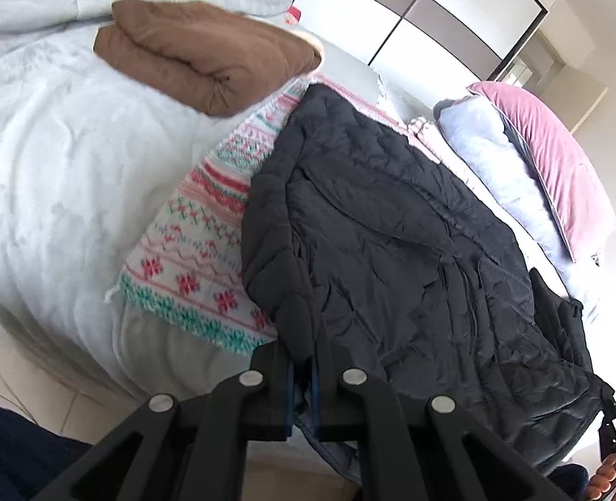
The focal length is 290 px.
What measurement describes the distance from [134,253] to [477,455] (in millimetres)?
209

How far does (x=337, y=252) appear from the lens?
0.668 ft

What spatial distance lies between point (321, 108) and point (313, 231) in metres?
0.21

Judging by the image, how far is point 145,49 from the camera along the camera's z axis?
0.848ft

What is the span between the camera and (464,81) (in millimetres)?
1754

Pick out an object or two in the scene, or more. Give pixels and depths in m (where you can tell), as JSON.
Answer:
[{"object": "patterned knit blanket", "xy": [199, 245], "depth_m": 0.203}, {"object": "black quilted jacket", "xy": [406, 245], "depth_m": 0.253}, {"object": "pink pillow", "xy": [552, 160]}, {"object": "folded brown garment", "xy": [204, 61], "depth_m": 0.274}]

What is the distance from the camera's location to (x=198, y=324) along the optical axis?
0.17 m

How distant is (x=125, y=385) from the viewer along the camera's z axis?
0.450 feet

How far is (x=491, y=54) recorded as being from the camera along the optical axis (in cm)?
152.7

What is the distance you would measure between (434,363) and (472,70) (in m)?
2.44

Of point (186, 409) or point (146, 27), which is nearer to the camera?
point (186, 409)

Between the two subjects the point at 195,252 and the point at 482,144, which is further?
the point at 482,144

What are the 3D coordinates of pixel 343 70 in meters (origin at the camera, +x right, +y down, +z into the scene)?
(0.132, -0.653, 0.897)

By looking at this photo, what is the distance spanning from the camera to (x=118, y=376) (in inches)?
5.36

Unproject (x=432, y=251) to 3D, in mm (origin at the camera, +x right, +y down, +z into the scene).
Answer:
(124, 1, 268)

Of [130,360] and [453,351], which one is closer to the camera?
[130,360]

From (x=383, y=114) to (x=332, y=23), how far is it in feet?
5.38

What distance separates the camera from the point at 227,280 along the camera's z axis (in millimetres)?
199
